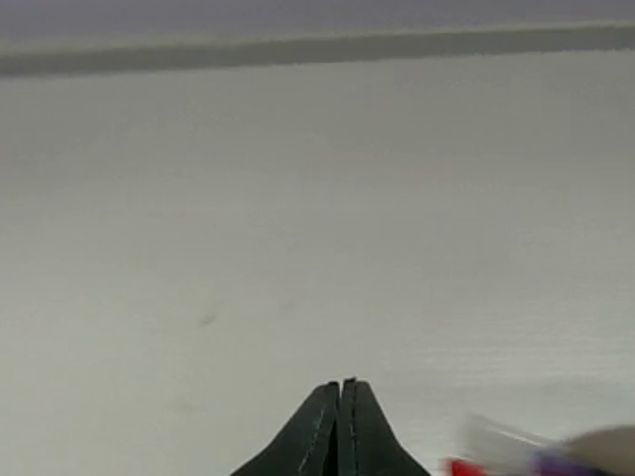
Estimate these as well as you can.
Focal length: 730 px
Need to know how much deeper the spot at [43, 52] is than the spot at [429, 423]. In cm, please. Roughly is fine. 20 centimetres
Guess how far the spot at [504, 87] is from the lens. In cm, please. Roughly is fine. 46 centimetres
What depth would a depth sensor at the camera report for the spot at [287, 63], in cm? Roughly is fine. 50 centimetres
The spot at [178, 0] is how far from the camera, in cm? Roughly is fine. 54 centimetres
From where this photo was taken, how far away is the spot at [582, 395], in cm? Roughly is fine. 35 centimetres
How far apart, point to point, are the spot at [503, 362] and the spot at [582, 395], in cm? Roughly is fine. 4 centimetres
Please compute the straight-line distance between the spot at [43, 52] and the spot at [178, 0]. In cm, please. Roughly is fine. 11 centimetres
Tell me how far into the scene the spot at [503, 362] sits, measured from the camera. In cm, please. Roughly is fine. 36 centimetres
